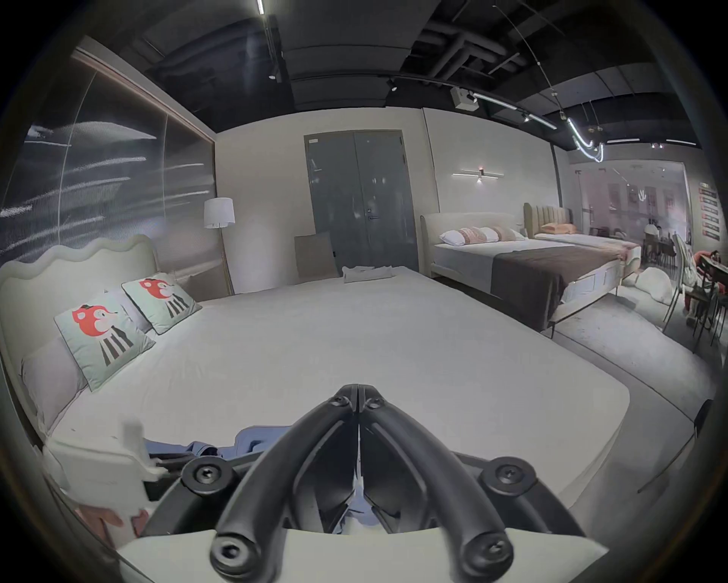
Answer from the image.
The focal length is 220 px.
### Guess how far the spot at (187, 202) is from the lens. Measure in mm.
1768 mm.

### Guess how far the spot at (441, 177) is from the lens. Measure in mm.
2912 mm.

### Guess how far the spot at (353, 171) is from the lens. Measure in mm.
2722 mm.

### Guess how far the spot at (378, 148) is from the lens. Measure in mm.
2679 mm.

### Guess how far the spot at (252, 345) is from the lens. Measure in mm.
616 mm.

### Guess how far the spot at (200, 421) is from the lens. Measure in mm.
300 mm.

